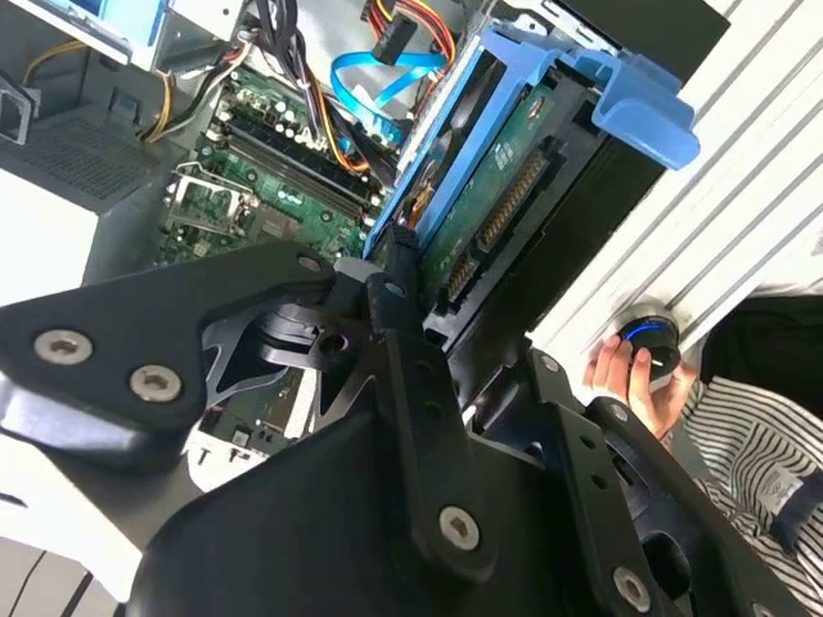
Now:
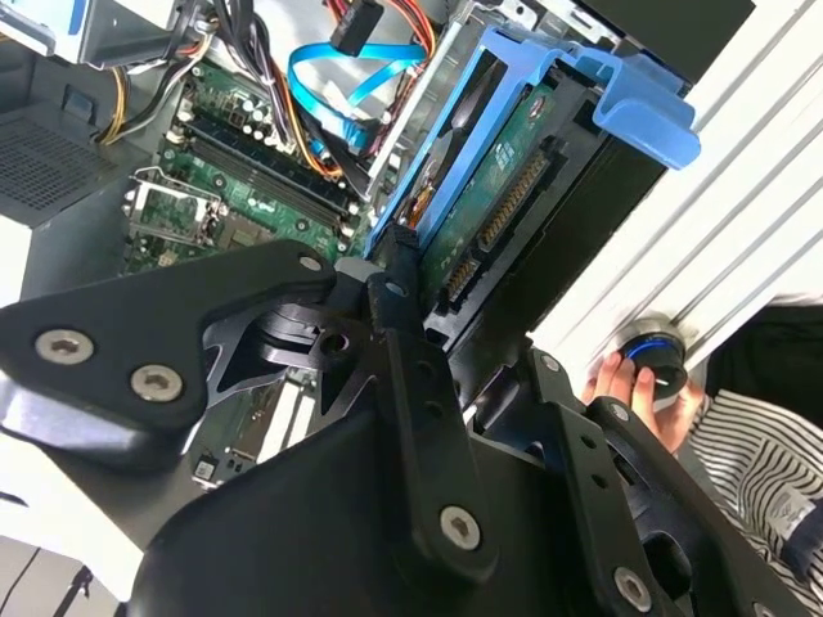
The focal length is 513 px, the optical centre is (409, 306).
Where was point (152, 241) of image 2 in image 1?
[188, 230]
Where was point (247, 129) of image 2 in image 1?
[279, 127]
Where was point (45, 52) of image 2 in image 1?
[125, 61]
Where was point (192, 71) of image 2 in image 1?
[230, 75]
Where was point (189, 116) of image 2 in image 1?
[228, 116]
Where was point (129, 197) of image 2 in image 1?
[170, 190]
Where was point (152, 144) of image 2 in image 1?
[190, 142]
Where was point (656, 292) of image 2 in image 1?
[652, 278]
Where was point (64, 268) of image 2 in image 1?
[116, 253]
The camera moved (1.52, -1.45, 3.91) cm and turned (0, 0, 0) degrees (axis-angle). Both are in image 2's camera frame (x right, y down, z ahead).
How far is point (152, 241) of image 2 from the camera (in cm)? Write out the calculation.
In image 1: (188, 230)
Lens distortion: small
With the camera's turn undone = (188, 230) rotated by (0, 0, 0) degrees = (188, 230)
Shift in x = 188 - 152 = 36 px
Pixels from centre = 188 - 409 = -221 px
Depth = (focal length * move right - pixels from centre * move ahead) / shift = (513 * 1.52 - (-221) * 3.91) / 36 = (779.76 - (-864.11)) / 36 = 1643.87 / 36 = 45.7 cm
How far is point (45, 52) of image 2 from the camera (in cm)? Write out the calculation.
In image 1: (125, 61)
Lens distortion: small
With the camera's turn undone = (125, 61) rotated by (0, 0, 0) degrees = (125, 61)
Shift in x = 125 - 45 = 80 px
Pixels from centre = 125 - 409 = -284 px
Depth = (focal length * move right - pixels from centre * move ahead) / shift = (513 * 1.52 - (-284) * 3.91) / 80 = (779.76 - (-1110.44)) / 80 = 1890.2 / 80 = 23.6 cm
